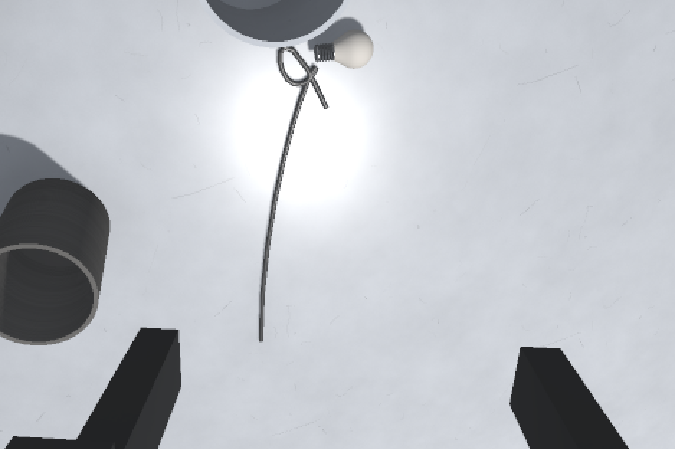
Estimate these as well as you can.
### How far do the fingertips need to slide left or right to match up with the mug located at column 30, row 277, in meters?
left: 0.22

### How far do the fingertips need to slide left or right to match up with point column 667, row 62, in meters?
right: 0.26

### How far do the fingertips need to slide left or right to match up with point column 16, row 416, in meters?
left: 0.27

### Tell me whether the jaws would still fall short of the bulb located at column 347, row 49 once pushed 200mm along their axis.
yes

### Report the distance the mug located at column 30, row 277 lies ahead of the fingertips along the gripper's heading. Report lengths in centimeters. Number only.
23

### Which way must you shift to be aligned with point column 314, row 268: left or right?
left

